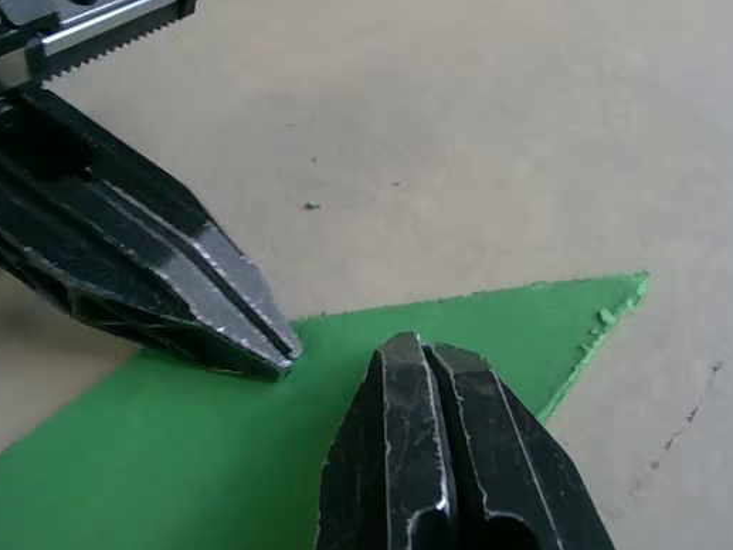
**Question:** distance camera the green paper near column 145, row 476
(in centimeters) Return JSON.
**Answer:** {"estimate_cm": 10.1}

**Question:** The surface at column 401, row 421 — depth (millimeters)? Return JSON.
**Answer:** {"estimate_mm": 68}

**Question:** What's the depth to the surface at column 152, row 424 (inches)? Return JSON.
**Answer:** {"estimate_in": 4.3}

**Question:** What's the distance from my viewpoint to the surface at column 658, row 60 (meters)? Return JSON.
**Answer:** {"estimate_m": 0.160}

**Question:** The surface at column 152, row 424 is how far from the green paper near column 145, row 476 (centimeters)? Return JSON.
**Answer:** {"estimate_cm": 1.1}

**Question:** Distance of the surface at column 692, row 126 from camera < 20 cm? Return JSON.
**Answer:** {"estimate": true}

